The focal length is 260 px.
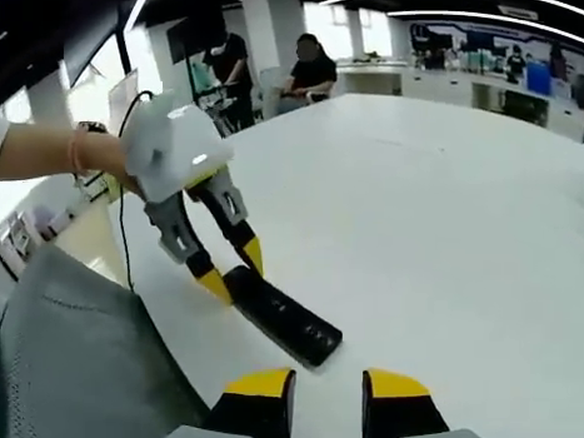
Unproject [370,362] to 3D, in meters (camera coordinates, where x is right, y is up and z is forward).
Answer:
(0.063, -0.119, 0.190)

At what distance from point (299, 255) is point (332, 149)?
0.341m

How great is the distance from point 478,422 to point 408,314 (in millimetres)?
124

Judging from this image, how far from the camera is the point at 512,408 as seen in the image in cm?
11.1

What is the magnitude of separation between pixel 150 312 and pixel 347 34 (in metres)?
4.746

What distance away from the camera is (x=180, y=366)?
22.0 cm

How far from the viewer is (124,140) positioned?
0.519 feet

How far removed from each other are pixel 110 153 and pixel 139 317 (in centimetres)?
21.2

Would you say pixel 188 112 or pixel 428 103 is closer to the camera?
pixel 188 112

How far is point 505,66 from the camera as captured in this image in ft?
8.216

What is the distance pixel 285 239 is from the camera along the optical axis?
13.76 inches

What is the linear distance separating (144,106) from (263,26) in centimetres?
314.1

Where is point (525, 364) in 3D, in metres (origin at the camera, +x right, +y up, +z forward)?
(0.200, -0.124, 0.134)

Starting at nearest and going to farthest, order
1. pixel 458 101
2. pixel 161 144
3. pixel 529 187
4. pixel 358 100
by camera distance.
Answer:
pixel 161 144, pixel 529 187, pixel 358 100, pixel 458 101

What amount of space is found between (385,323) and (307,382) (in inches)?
3.52

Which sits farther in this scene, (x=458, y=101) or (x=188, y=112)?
(x=458, y=101)

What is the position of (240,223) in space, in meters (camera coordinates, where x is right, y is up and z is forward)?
(-0.053, -0.004, 0.270)

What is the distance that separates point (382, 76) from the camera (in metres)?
2.633

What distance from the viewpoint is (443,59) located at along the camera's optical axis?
231.8 centimetres

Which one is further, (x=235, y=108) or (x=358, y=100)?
(x=235, y=108)

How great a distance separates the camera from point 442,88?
6.136 ft

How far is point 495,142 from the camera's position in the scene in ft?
1.668

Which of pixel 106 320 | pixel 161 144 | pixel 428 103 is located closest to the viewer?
pixel 161 144
